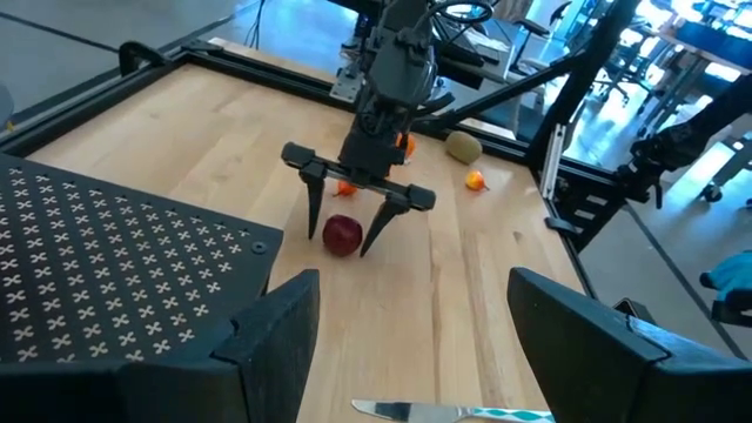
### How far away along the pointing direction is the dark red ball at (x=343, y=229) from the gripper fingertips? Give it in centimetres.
30.4 cm.

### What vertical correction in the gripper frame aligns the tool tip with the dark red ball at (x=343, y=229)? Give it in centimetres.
10.7 cm down.

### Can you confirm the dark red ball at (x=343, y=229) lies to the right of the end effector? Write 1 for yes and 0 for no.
0

